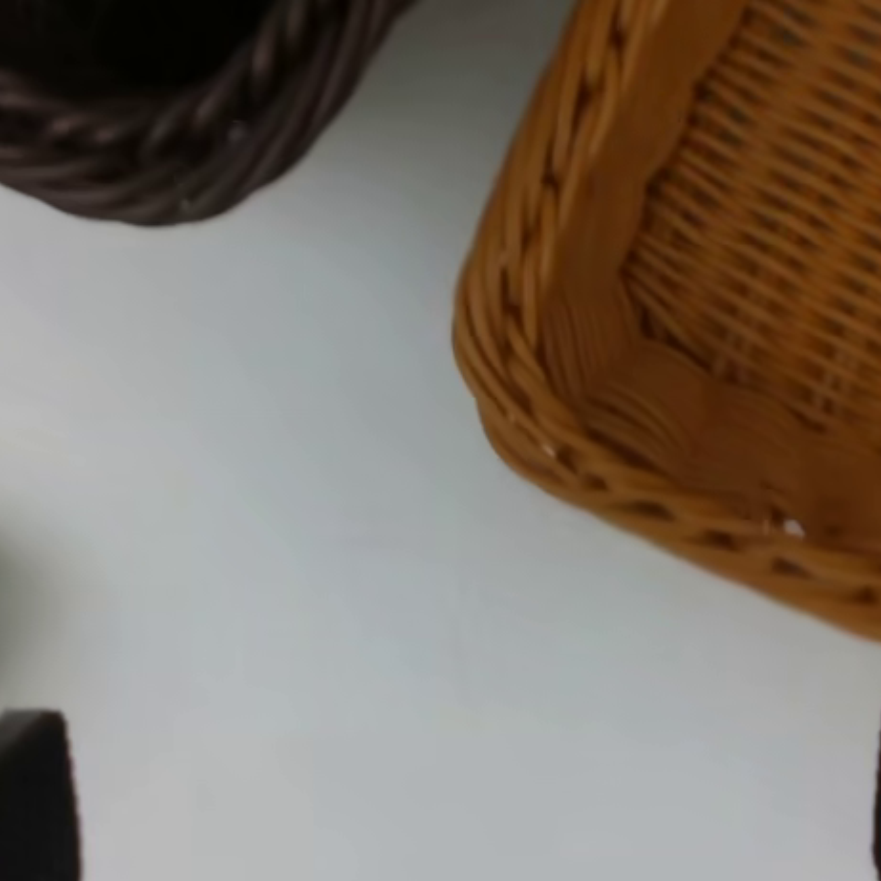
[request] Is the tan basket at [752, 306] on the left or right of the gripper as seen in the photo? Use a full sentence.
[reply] Measured against the claw, the tan basket at [752, 306] lies right.
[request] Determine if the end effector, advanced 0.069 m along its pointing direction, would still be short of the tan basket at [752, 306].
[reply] yep
